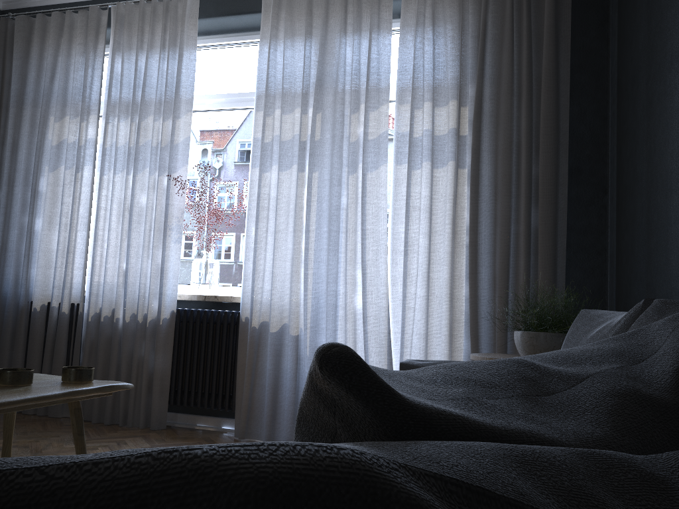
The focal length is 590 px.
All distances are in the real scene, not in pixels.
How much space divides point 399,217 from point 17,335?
266 cm

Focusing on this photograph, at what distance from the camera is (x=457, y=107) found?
330cm

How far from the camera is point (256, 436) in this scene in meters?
3.41

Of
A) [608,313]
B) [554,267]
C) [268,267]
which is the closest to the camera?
[608,313]

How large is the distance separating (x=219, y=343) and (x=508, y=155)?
6.55 ft

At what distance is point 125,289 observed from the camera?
3.70 meters

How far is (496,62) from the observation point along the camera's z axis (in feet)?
10.7

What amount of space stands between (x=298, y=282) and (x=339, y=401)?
2.99 metres

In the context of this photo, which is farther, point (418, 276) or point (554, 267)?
point (418, 276)

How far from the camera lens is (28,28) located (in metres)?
4.19

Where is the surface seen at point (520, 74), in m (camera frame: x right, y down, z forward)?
(0.99, -1.04, 3.22)

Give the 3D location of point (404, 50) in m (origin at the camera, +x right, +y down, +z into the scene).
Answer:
(0.38, -1.24, 3.42)

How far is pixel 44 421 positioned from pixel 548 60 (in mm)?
3650

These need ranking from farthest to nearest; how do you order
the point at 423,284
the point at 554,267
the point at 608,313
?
the point at 423,284
the point at 554,267
the point at 608,313

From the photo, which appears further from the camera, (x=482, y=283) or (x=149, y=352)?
(x=149, y=352)

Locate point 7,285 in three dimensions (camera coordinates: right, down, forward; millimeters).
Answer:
(-2280, 147, 4040)

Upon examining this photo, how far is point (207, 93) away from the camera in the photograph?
4188 millimetres

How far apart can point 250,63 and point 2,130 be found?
6.00ft

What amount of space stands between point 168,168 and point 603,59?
264 centimetres

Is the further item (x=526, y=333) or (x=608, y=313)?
(x=526, y=333)

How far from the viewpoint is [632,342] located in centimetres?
65

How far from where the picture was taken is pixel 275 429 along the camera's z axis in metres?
3.37

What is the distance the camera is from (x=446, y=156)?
326cm
